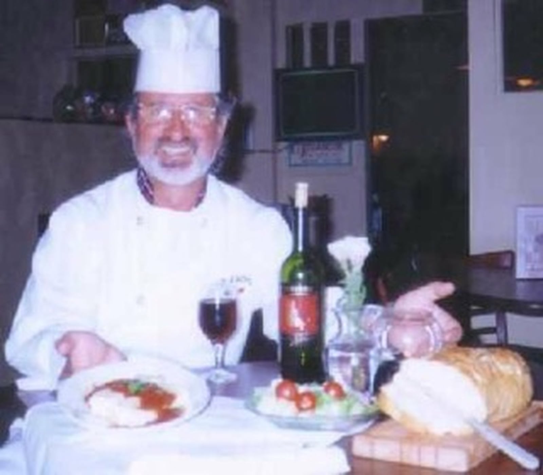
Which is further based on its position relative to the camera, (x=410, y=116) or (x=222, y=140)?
(x=410, y=116)

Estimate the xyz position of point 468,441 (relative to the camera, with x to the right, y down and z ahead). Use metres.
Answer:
(0.29, 0.30, 1.41)

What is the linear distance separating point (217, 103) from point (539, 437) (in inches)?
53.7

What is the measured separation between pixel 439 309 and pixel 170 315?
73 cm

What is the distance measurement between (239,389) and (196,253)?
2.26 feet

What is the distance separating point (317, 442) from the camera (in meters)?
1.52

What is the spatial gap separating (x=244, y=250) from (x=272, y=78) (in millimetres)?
4862

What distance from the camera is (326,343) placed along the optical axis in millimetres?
2020

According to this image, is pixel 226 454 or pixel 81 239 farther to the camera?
pixel 81 239

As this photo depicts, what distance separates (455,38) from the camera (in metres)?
6.98

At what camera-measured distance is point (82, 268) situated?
7.89 ft

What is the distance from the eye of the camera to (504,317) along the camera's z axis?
179 inches

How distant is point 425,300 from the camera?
6.39 feet

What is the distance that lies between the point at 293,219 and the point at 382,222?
5388 mm

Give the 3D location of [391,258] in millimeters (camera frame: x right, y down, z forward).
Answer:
(943, 167, 7453)

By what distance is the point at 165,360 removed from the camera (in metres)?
1.89

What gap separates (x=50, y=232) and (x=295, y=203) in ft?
2.63

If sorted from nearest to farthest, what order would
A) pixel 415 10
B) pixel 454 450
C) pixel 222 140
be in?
pixel 454 450
pixel 222 140
pixel 415 10

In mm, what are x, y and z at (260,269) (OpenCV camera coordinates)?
(-31, 89, 2596)

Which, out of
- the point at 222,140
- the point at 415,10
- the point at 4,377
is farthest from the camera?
the point at 415,10

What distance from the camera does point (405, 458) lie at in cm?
142

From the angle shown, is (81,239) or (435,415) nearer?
(435,415)

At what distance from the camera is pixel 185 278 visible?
246 centimetres
